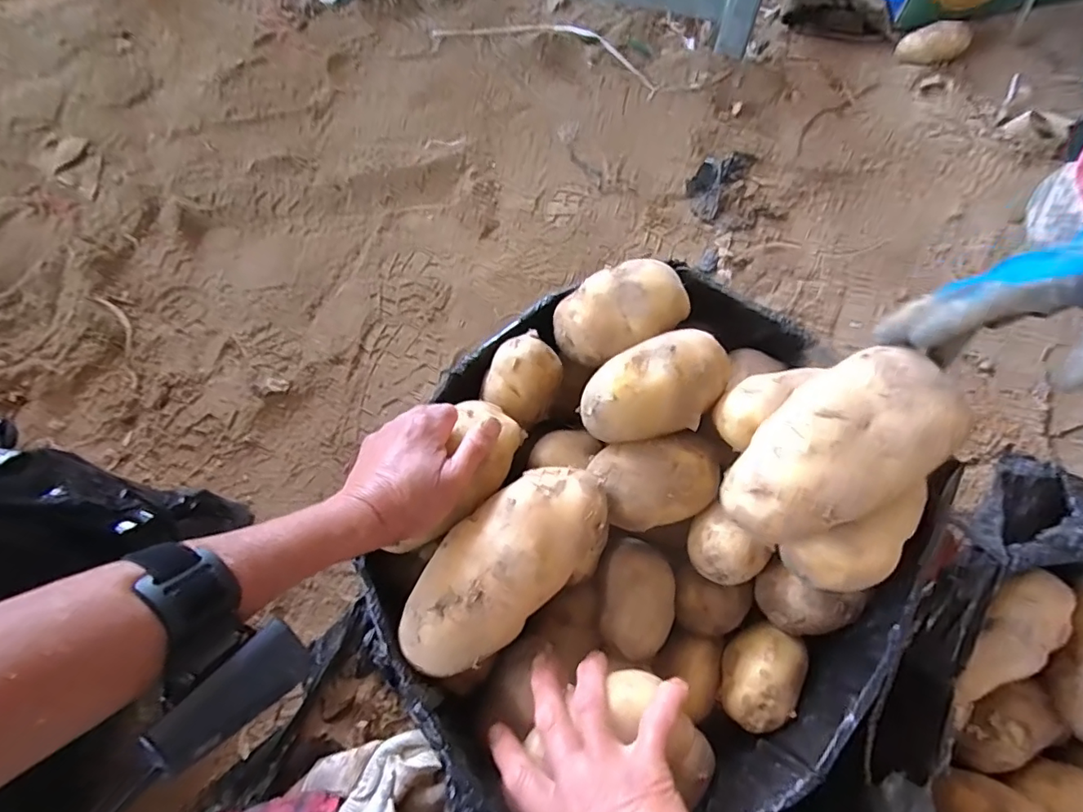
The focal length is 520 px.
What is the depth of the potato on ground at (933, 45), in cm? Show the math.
Edges: (896, 58), (972, 30)
Real size ≈ 14.5 cm
Apparent size = √((972 − 896)² + (58 − 30)²) = 81 px
Distance = focal length × real size ÷ apparent size = 520 × 14.5 ÷ 81 = 93.1 cm
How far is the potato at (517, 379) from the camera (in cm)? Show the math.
Edges: (535, 331), (487, 402)
Real size ≈ 7.6 cm
Apparent size = √((535 − 487)² + (402 − 331)²) = 86 px
Distance = focal length × real size ÷ apparent size = 520 × 7.6 ÷ 86 = 46.0 cm
